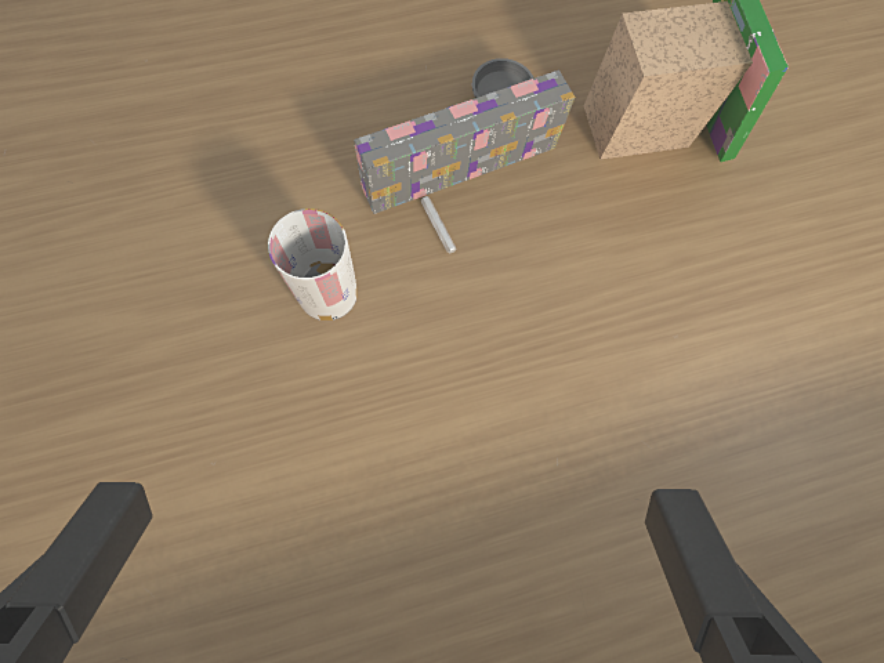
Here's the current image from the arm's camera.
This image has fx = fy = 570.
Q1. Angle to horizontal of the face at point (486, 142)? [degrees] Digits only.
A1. 90

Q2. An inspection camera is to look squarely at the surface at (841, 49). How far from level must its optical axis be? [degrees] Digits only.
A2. 90

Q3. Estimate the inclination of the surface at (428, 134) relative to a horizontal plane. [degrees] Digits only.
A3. 0

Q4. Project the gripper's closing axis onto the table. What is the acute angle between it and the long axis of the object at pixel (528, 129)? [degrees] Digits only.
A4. 24

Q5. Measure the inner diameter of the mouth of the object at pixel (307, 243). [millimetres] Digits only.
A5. 48

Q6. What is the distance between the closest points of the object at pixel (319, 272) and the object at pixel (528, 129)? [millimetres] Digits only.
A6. 53

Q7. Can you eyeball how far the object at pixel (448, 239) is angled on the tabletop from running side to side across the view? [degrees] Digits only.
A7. 64

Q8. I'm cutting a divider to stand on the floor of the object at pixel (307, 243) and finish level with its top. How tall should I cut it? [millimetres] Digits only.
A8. 81

